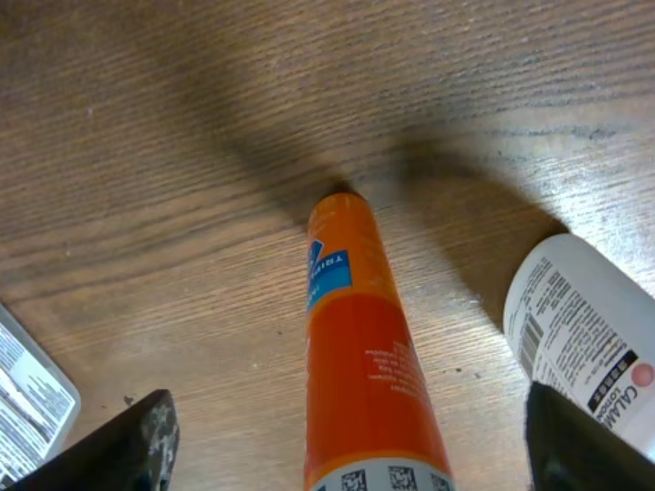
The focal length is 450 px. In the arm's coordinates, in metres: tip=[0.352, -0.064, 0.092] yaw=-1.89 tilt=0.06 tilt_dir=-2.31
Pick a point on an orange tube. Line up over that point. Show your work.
Orange tube: pixel (375, 452)
Going straight down, the gripper lands at: (321, 224)
Gap right in the image ≈ 0.006 m
Gap up in the image ≈ 0.013 m, ignoring height (the point only appears below the landing spot because of the viewpoint)
Image right, in the arm's axes = (cos(yaw), sin(yaw)) = (cos(-1.89), sin(-1.89)) = (-0.314, -0.949)
Image up, in the arm's axes = (-sin(yaw), cos(yaw)) = (0.949, -0.314)
Move = gap right × image right + gap up × image up = 0.006 × (-0.314, -0.949) + 0.013 × (0.949, -0.314) = (0.010, -0.010) m
New position = tip + move = (0.352, -0.064) + (0.010, -0.010) = (0.362, -0.074) m
Length of the move = √(0.010² + (-0.010)²) = 0.014 m
Already lined up (within 0.02 m)? 0.014 < 0.02, so yes
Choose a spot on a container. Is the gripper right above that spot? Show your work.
Container: pixel (602, 343)
Going straight down, the gripper lands at: (321, 224)
Gap right in the image ≈ 0.087 m
Gap up in the image ≈ -0.014 m
Image right, in the arm's axes = (cos(yaw), sin(yaw)) = (cos(-1.89), sin(-1.89)) = (-0.314, -0.949)
Image up, in the arm's axes = (-sin(yaw), cos(yaw)) = (0.949, -0.314)
Move = gap right × image right + gap up × image up = 0.087 × (-0.314, -0.949) + (-0.014) × (0.949, -0.314) = (-0.041, -0.078) m
New position = tip + move = (0.352, -0.064) + (-0.041, -0.078) = (0.311, -0.142) m
Length of the move = √((-0.041)² + (-0.078)²) = 0.088 m
Lined up (within 0.02 m)? 0.088 ≥ 0.02, so no
